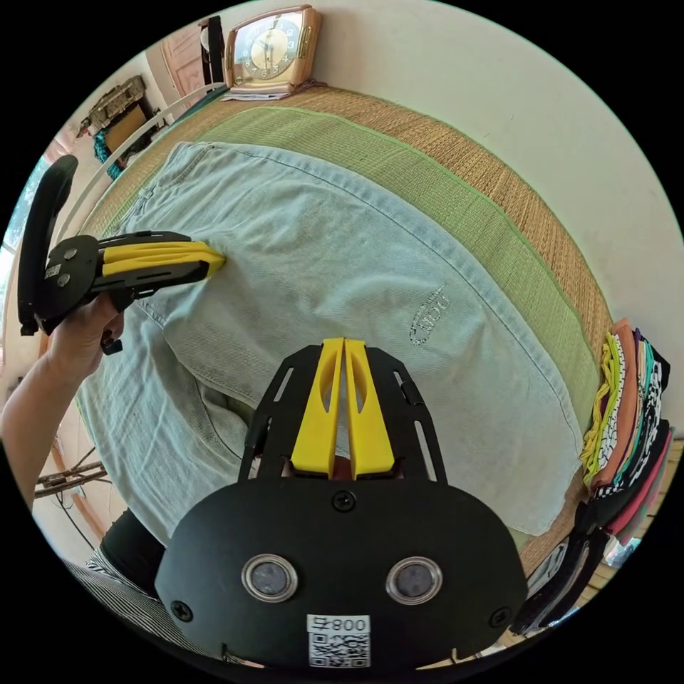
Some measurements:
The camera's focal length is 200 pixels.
(1) Let me check the distance from the spot at pixel (245, 281) to the spot at pixel (387, 390). Measure in mm. Reply in plain English.
Solution: ~163 mm
(2) Ranking the spot at pixel (180, 308) and the spot at pixel (192, 261) by distance from the camera, which comes out farther? Reply in plain English.
Solution: The spot at pixel (180, 308), it's more distant.
(3) Which is nearer in depth, the spot at pixel (245, 281) or the spot at pixel (387, 390)? Reply in plain English.
Solution: The spot at pixel (387, 390), it seems.
(4) Can you tell how far the spot at pixel (226, 227) is from the camera? Measure in mm. Reply in plain English.
Solution: It's roughly 175 mm from the lens.
(5) ok so the spot at pixel (309, 437) and the spot at pixel (283, 501), which one is further away from the camera in this shot
Reply in plain English.
Solution: The spot at pixel (309, 437), it's more distant.
(6) distance from the spot at pixel (180, 308) to the spot at pixel (192, 261)? Measure in mm. Reply in plain English.
Solution: Estimated: 60 mm.
